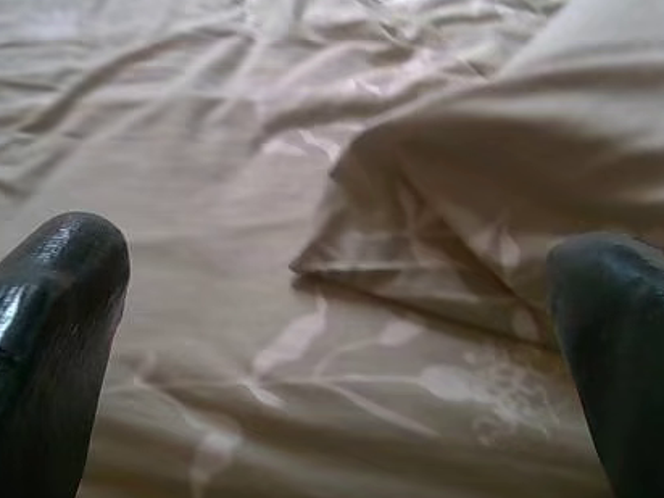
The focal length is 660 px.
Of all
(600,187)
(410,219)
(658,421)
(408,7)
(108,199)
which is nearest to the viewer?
(658,421)

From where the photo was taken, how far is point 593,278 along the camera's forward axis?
9.0 cm

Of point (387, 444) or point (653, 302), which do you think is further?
point (387, 444)

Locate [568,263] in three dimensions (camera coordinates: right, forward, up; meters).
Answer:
(0.035, 0.098, -0.002)

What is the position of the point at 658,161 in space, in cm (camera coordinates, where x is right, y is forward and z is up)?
(16.5, 33.3, 4.4)

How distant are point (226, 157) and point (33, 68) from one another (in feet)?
0.743

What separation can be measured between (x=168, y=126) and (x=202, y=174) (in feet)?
0.214

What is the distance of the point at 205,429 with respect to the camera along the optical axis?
364 mm

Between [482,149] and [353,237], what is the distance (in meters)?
0.096

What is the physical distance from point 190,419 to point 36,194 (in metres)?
0.222

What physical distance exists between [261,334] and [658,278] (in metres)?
0.326

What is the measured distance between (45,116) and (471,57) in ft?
1.202

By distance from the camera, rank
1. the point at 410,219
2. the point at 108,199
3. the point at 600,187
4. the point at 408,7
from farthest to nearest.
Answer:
the point at 408,7 > the point at 108,199 > the point at 410,219 > the point at 600,187

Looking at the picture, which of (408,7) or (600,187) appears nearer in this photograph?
(600,187)

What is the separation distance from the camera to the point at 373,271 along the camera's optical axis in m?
0.402

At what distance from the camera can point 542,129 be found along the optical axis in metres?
0.352

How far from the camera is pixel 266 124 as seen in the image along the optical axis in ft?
1.682

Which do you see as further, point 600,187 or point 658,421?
point 600,187

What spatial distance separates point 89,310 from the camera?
0.081 m

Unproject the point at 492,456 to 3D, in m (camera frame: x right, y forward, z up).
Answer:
(0.085, 0.355, -0.111)

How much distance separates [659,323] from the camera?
0.075m

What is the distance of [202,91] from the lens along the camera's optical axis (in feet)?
1.779

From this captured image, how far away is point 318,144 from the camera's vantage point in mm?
498
